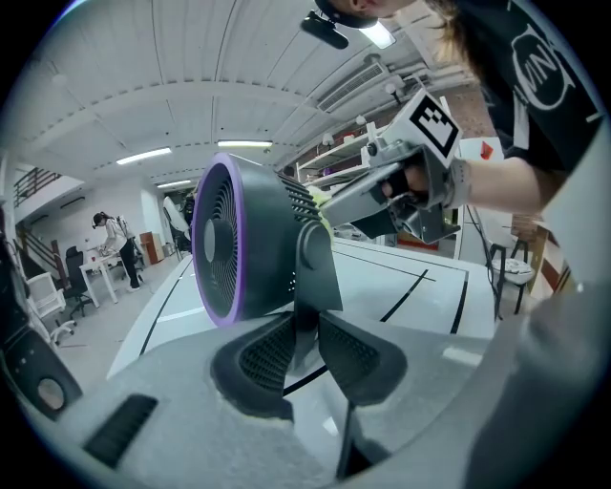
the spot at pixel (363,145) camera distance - 2.1 meters
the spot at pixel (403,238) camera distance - 2.2 meters
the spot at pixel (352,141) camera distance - 1.9 meters
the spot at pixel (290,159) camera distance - 4.5 meters
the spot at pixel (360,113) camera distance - 2.1 meters
